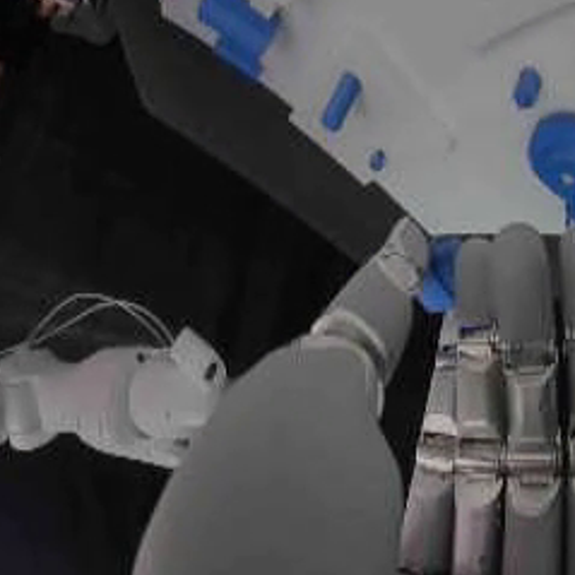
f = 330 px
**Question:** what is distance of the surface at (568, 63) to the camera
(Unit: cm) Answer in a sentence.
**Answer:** The depth of the surface at (568, 63) is 11.6 centimeters.

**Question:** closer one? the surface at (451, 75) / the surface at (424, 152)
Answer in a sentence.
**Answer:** Of the surface at (424, 152) and the surface at (451, 75), the one nearer the lens is the surface at (451, 75).

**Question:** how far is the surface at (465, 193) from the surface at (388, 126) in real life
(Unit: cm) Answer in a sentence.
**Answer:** Measured point to point, the surface at (388, 126) and the surface at (465, 193) are 9.5 centimeters apart.

